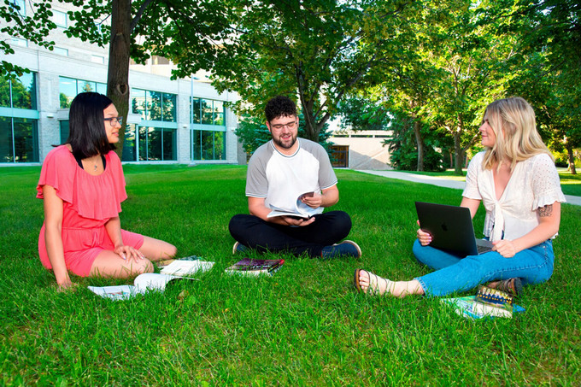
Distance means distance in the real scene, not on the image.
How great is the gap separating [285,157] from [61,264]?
2.22m

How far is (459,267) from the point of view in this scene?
280 centimetres

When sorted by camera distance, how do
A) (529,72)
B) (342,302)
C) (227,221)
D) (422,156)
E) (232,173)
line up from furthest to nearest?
1. (422,156)
2. (232,173)
3. (529,72)
4. (227,221)
5. (342,302)

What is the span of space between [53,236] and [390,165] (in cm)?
3954

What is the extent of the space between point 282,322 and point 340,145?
45.4 m

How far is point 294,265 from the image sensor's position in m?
3.57

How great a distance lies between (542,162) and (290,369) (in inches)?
93.7

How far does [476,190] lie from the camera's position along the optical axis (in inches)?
134

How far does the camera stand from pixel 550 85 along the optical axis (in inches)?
475

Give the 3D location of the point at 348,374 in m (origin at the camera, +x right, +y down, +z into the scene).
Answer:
(0.28, 0.89, 1.91)

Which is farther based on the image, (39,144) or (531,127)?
(39,144)

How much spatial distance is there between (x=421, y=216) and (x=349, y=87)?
7.88 metres

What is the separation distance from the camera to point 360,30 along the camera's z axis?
9531mm

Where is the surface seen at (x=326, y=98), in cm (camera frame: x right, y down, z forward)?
(101, -263, 1078)

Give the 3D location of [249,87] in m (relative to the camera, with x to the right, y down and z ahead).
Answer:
(-1.20, -3.07, 11.27)

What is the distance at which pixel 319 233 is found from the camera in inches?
160

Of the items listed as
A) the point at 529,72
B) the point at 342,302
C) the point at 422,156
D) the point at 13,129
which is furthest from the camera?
the point at 422,156

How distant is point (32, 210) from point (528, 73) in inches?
509

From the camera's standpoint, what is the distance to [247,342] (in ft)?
7.17

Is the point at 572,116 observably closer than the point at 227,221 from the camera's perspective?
No

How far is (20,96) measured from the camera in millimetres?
24922

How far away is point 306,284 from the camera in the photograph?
311 centimetres
